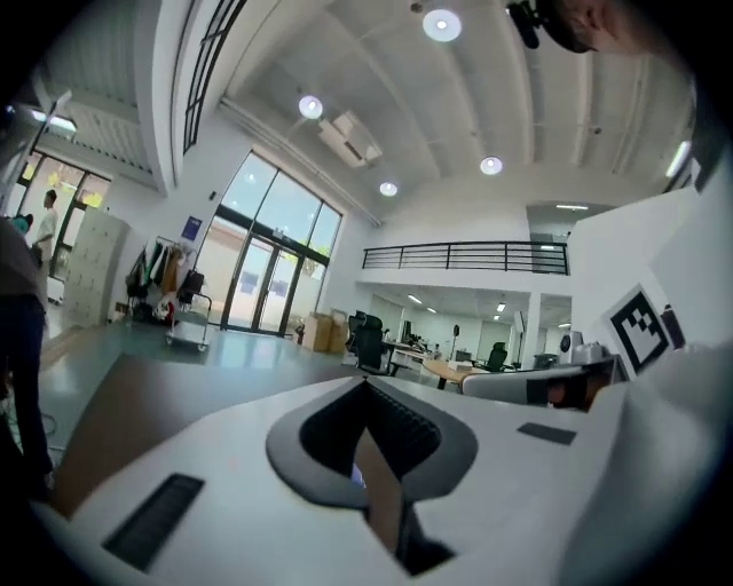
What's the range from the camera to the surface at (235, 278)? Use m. That's 3.620m.
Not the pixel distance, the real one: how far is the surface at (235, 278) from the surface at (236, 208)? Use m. Looks like 1.705m.
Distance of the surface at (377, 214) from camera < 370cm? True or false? false
